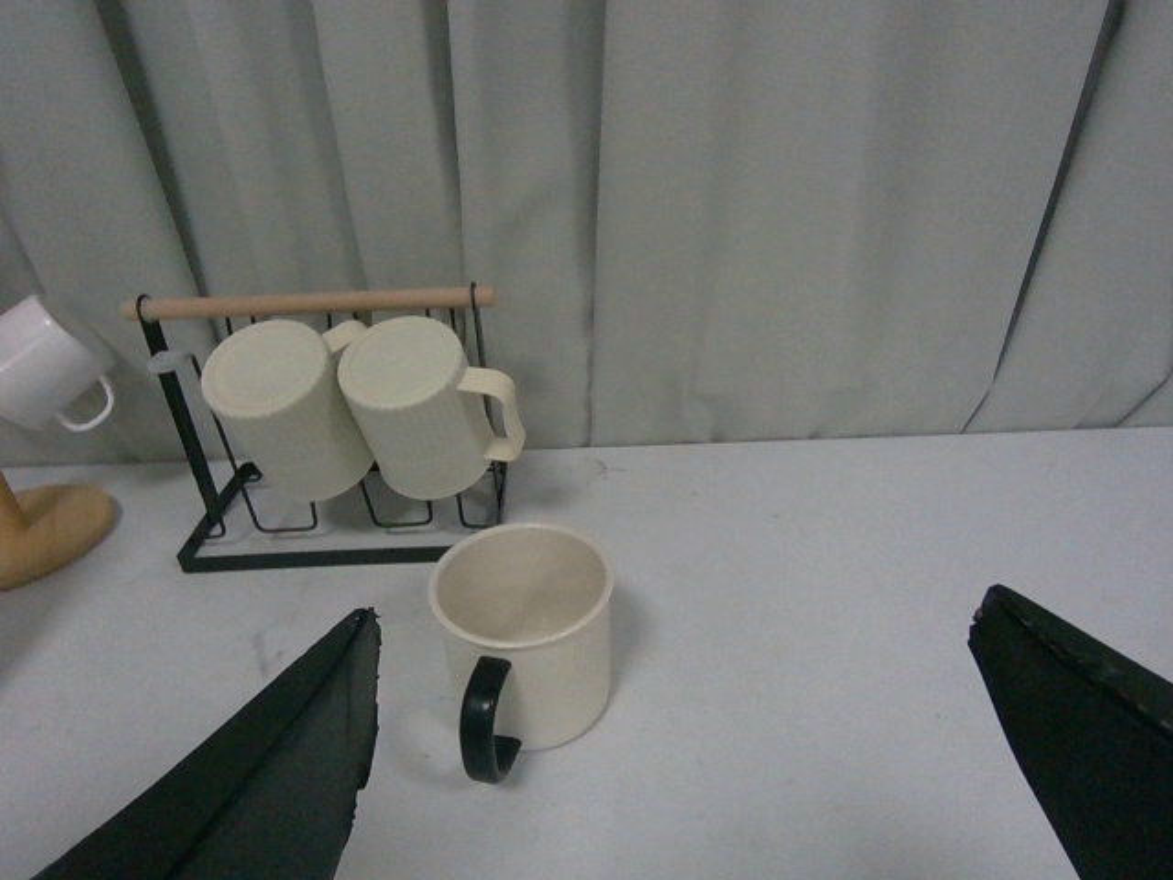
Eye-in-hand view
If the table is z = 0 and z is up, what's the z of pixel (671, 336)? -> about 11.2 cm
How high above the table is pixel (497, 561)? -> about 6.8 cm
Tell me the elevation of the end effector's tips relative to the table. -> about 26.1 cm
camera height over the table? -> about 33.3 cm
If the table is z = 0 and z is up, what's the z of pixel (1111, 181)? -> about 22.2 cm
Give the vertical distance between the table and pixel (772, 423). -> about 2.2 cm
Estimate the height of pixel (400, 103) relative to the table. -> about 28.5 cm
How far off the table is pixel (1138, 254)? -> about 16.8 cm
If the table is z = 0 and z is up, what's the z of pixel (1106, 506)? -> about 0.0 cm
